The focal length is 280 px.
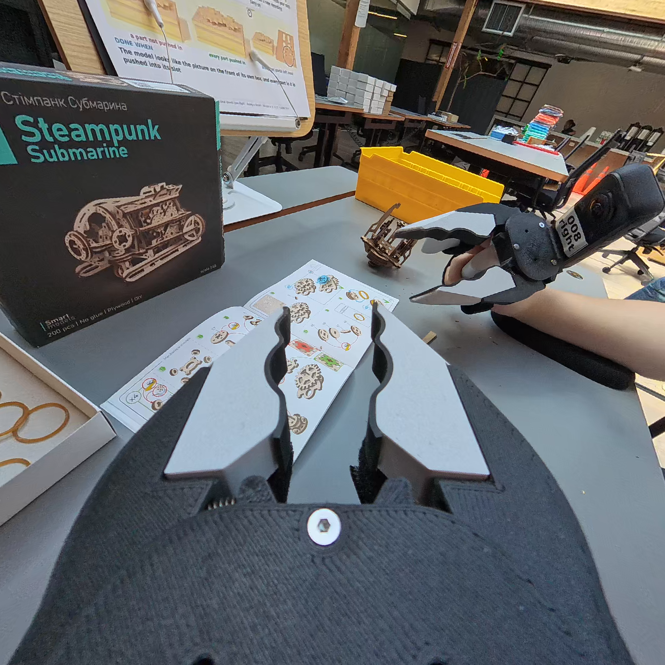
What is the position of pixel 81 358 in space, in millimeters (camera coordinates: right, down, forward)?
(-203, 21, 226)

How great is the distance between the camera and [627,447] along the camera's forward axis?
286 mm

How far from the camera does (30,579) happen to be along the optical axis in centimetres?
13.7

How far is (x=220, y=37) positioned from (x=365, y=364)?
0.412 meters

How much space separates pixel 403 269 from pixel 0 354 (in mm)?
462

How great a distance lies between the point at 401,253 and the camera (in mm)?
431

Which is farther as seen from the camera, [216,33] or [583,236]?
[216,33]

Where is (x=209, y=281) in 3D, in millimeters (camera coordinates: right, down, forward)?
(-146, -60, 331)

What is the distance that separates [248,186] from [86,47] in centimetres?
34.8

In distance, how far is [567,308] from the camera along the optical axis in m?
0.340

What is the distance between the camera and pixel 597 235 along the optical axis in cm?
23.4

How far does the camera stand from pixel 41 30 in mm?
744

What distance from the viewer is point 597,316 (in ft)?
1.101

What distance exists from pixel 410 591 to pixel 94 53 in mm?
417

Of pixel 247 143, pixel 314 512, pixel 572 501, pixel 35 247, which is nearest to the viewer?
pixel 314 512

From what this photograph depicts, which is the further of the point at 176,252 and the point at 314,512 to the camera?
the point at 176,252

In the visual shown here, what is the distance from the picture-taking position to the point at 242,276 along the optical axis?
1.161ft
